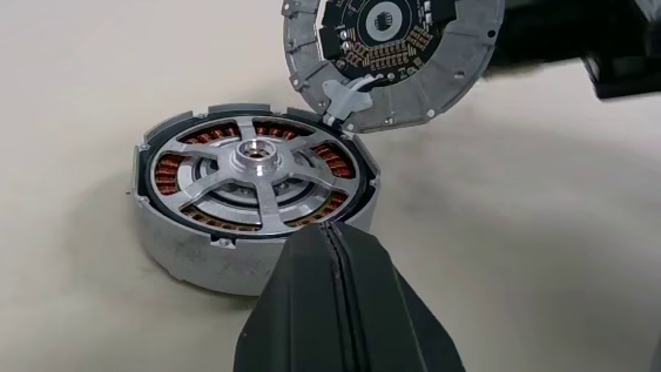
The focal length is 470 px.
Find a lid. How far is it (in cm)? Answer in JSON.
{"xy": [393, 22], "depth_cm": 18.3}
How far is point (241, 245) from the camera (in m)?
0.158
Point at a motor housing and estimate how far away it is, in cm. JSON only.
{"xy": [250, 198], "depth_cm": 17.9}
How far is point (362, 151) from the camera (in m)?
0.196
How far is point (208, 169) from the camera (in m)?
0.190
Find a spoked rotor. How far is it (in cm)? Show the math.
Pixel: (253, 175)
Edges: (153, 164), (360, 186)
Apparent size = sqrt((360 - 153)^2 + (186 - 164)^2) = 208 px
Physical size: about 8.5 cm
Distance = focal length * physical size / apparent size = 470 * 8.5 / 208 = 19.2 cm
